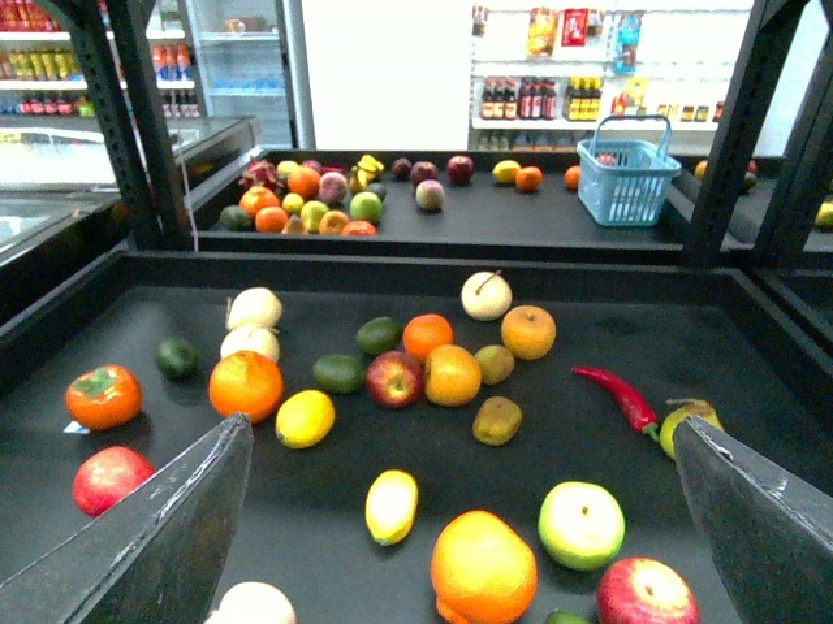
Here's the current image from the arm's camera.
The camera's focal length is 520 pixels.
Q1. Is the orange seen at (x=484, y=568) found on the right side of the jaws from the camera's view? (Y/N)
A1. Y.

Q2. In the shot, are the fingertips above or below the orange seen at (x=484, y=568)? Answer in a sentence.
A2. The fingertips appear above the orange seen at (x=484, y=568) in the shot.

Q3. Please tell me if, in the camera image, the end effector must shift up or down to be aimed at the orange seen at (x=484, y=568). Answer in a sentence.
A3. In the wrist camera frame, the gripper points at the orange seen at (x=484, y=568) by going down.

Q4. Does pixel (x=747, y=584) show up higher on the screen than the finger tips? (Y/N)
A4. N.

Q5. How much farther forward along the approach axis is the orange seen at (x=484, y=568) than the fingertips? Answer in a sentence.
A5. In the pointing direction, the distance still to close between the jaws and the orange seen at (x=484, y=568) is 0.204 meters.

